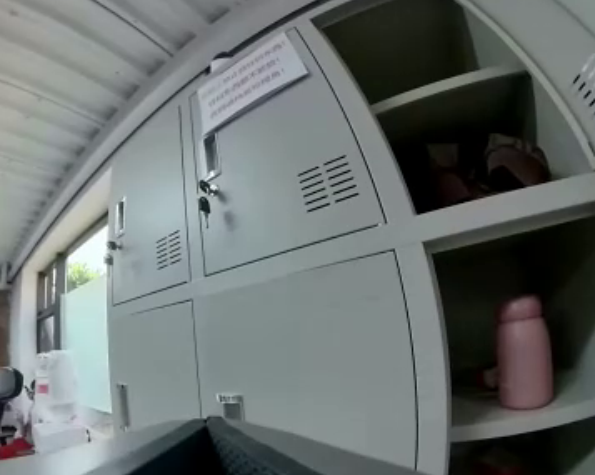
Range to the spot at pixel (382, 110)? ~40 centimeters.
Is the spot at pixel (169, 440) less than 4 centimeters away from where the picture was taken? True or false? False.
Of the spot at pixel (314, 295) and the spot at pixel (362, 382), which is a longer way from the camera? The spot at pixel (314, 295).
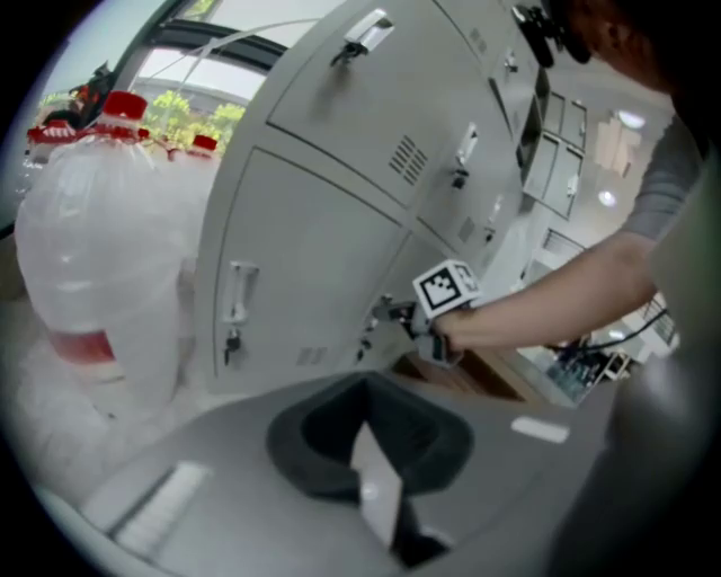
Range to the spot at pixel (336, 209)? ~24 centimeters.
Is the spot at pixel (428, 318) less than 15 centimeters away from where the picture was taken? True or false? False.
Of the spot at pixel (486, 205) and the spot at pixel (457, 283), which is a longer way from the camera? The spot at pixel (486, 205).
